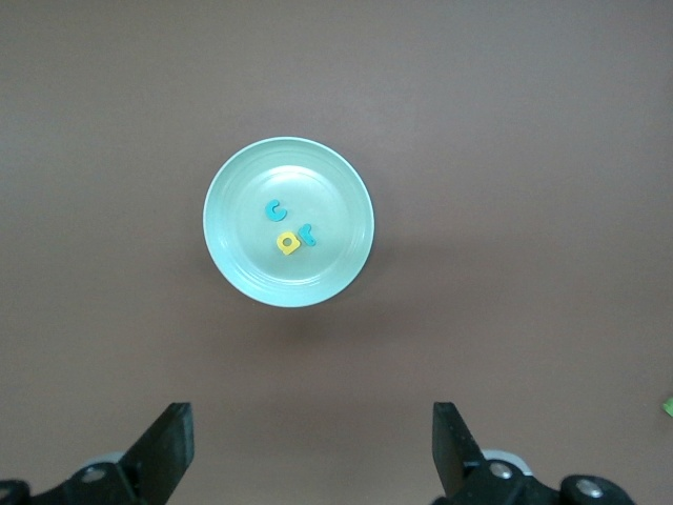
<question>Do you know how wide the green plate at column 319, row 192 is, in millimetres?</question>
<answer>194</answer>
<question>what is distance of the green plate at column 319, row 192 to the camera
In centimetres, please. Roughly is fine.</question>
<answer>48</answer>
